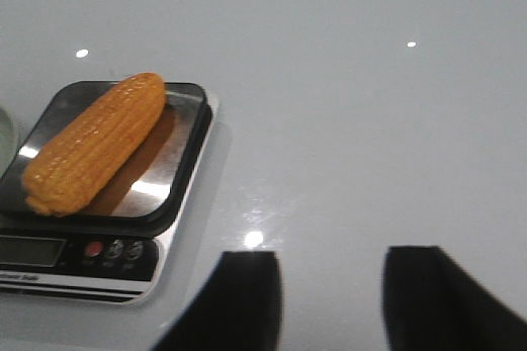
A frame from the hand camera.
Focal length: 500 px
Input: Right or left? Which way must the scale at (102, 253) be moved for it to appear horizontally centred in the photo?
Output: right
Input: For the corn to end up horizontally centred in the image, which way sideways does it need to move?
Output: right
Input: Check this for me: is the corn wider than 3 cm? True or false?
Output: true
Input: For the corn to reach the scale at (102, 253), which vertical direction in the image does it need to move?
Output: down
